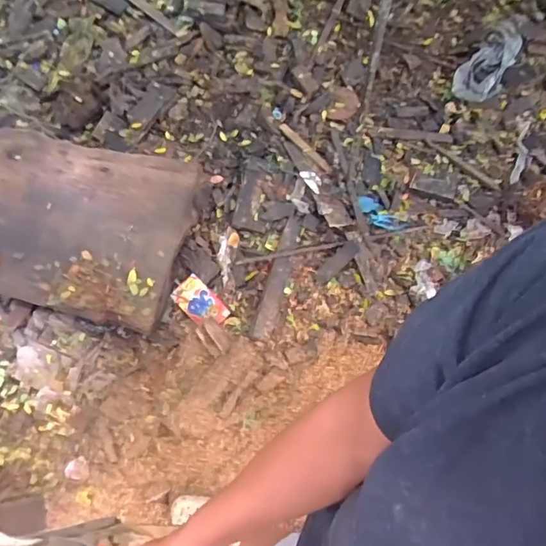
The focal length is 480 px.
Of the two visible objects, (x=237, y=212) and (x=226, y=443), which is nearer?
(x=226, y=443)

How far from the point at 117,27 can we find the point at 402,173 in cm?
106.8

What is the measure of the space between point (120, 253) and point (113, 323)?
0.195m

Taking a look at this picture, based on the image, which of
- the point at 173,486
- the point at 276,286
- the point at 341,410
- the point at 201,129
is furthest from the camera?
the point at 201,129

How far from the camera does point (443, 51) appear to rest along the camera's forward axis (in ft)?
5.212

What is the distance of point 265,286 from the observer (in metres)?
1.399

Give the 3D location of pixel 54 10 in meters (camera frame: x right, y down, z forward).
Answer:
(-0.759, -0.910, 1.662)

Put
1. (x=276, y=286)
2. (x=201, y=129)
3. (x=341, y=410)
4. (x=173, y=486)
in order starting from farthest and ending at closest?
(x=201, y=129)
(x=276, y=286)
(x=173, y=486)
(x=341, y=410)

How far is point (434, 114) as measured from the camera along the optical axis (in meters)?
1.545

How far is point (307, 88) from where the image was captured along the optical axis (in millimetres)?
1558

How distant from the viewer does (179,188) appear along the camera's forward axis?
1311 millimetres

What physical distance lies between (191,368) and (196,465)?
25.7 cm

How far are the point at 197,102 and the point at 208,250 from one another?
0.508 metres

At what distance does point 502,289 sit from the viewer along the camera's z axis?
0.911 feet

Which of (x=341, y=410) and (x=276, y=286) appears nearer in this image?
(x=341, y=410)

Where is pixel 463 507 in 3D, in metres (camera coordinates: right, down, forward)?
(0.107, 0.131, 0.268)

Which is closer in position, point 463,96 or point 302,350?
point 302,350

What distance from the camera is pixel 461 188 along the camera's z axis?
147.8cm

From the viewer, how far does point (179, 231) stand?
130.2 centimetres

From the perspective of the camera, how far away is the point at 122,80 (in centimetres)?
158.2

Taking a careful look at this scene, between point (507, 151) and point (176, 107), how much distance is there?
41.53 inches

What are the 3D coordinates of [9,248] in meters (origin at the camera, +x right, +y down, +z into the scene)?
(-0.733, -0.067, 1.332)

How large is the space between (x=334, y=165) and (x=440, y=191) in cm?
34.1
